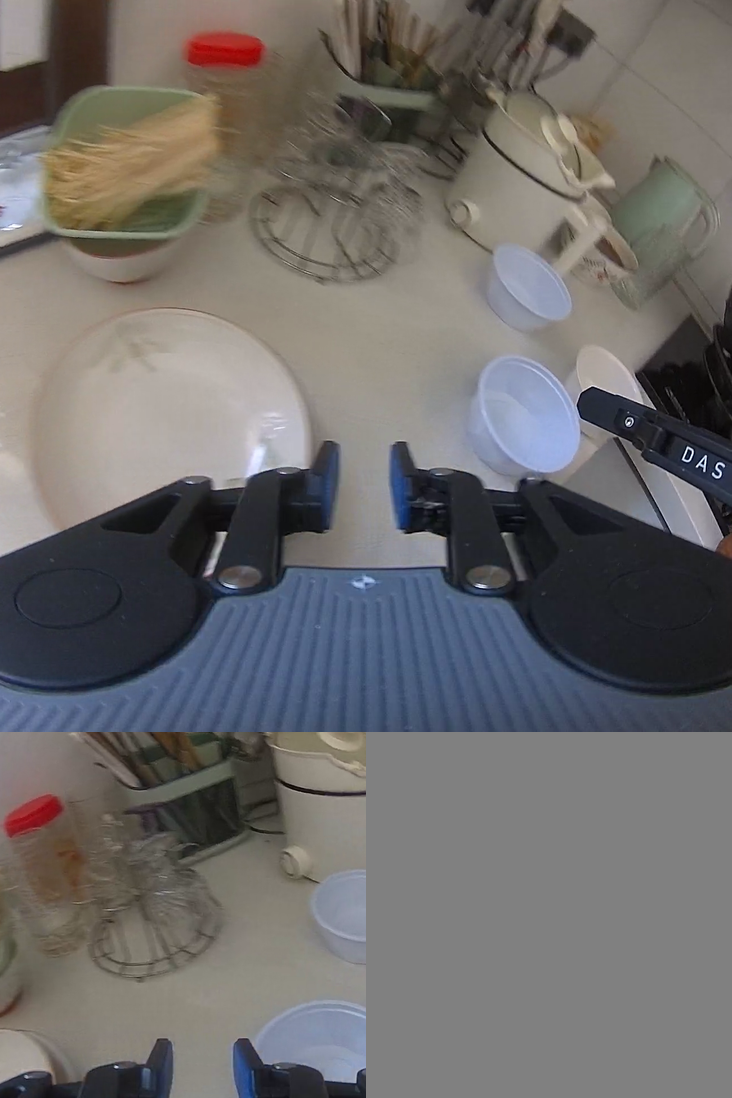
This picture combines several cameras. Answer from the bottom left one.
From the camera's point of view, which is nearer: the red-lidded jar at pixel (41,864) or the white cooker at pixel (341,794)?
That would be the white cooker.
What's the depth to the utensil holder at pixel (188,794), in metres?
Roughly 0.553 metres.
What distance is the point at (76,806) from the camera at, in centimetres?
Roughly 53.7 centimetres.
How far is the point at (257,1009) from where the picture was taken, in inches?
Roughly 14.7 inches.
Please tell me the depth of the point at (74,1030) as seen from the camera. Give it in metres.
Looks like 0.408 metres.
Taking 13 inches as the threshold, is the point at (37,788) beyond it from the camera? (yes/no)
yes
